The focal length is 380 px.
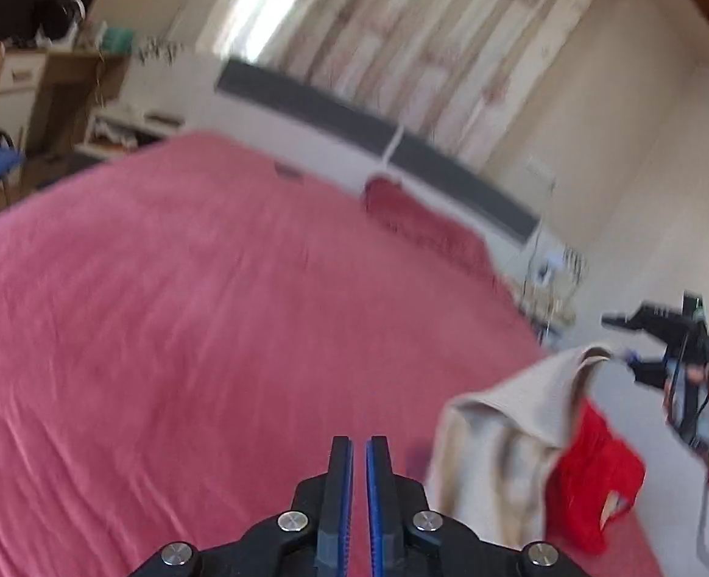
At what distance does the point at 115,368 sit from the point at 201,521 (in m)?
0.220

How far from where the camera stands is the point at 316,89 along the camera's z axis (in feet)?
5.176

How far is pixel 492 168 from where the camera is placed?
5.818 feet

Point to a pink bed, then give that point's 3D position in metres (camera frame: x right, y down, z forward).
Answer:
(154, 347), at (-0.273, 0.073, 0.454)

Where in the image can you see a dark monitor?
(32, 0)

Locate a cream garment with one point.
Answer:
(495, 445)

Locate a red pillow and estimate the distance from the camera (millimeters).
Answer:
[422, 219], 1682 millimeters

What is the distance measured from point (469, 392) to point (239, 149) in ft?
4.515

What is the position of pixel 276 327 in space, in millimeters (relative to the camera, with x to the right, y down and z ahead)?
(-134, 65, 631)

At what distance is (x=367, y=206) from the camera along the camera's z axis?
1618 millimetres

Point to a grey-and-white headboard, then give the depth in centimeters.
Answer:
(367,146), 171.5 centimeters

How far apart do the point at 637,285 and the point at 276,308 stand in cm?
187.6

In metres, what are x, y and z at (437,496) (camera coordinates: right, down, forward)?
(0.063, 0.156, 0.247)

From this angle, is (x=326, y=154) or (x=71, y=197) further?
(x=326, y=154)

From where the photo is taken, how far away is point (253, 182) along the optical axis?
124.2 cm

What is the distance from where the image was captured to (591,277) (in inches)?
76.71

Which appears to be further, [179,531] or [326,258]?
[326,258]

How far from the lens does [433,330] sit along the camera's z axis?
3.073ft

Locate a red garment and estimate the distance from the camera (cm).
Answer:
[592, 488], 56.3 cm

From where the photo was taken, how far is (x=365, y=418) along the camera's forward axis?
545 millimetres

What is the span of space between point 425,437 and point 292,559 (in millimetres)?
558

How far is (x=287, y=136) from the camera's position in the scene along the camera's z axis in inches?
65.67

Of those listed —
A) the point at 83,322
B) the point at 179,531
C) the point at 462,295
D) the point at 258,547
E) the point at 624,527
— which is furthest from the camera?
the point at 462,295
